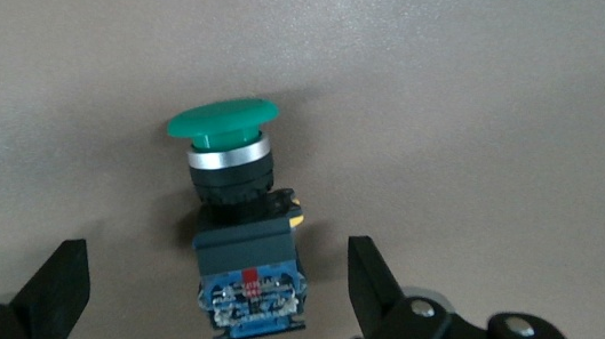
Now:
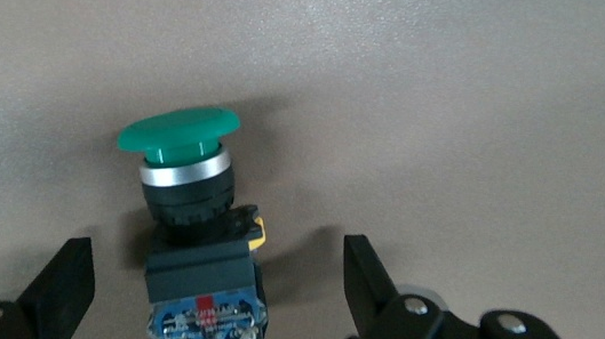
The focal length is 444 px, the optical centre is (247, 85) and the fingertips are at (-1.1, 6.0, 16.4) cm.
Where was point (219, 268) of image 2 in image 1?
[263, 243]
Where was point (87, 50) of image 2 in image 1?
[132, 47]
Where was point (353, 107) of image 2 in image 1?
[380, 97]
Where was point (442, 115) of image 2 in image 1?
[463, 103]
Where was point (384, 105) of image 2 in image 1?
[409, 94]
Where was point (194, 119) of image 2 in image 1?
[238, 108]
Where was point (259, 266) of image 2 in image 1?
[296, 244]
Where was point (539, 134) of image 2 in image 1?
[554, 119]
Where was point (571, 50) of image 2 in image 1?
[584, 41]
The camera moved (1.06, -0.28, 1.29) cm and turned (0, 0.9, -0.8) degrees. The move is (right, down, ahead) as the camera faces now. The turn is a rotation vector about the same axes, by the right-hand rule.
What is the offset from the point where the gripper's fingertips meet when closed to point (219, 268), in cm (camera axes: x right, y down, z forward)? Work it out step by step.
Match in image 1: (263, 243)
Lens distortion: small
With the camera's turn undone = (263, 243) rotated by (0, -0.9, 0.8) degrees = (254, 243)
Parallax in x = 254 − 219 = 35 px
Pixels from centre = 254 − 247 = 7 px
Depth = (focal length × move right − pixels from centre × move ahead) ÷ parallax = (444 × 1.06 − 7 × 1.29) ÷ 35 = (470.64 − 9.03) ÷ 35 = 461.61 ÷ 35 = 13.2 cm
Right of the camera = (x − centre x) × depth ÷ focal length = (219 − 247) × 13.2 ÷ 444 = -0.8 cm
Down from the camera = (y − centre y) × depth ÷ focal length = (268 − 85) × 13.2 ÷ 444 = 5.4 cm
From the fingertips = (right, down, depth) − fingertips = (-0.8, 5.4, 13.2) − (-1.1, 6.0, 16.4) = (0.3, -0.6, -3.2) cm
Between the fingers? maybe
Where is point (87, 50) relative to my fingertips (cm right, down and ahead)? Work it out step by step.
Match in image 1: (132, 47)
Lens distortion: small
With the camera's turn undone = (132, 47) rotated by (0, -0.9, 0.8) degrees = (125, 45)
Parallax in x = 125 − 87 = 38 px
Pixels from centre = 125 − 247 = -122 px
Depth = (focal length × move right − pixels from centre × move ahead) ÷ parallax = (444 × 1.06 − (-122) × 1.29) ÷ 38 = (470.64 − (-157.38)) ÷ 38 = 628.02 ÷ 38 = 16.5 cm
Right of the camera = (x − centre x) × depth ÷ focal length = (87 − 247) × 16.5 ÷ 444 = -5.9 cm
Down from the camera = (y − centre y) × depth ÷ focal length = (50 − 85) × 16.5 ÷ 444 = -1.3 cm
From the fingertips = (right, down, depth) − fingertips = (-5.9, -1.3, 16.5) − (-1.1, 6.0, 16.4) = (-4.8, -7.3, 0.1) cm
Between the fingers? no
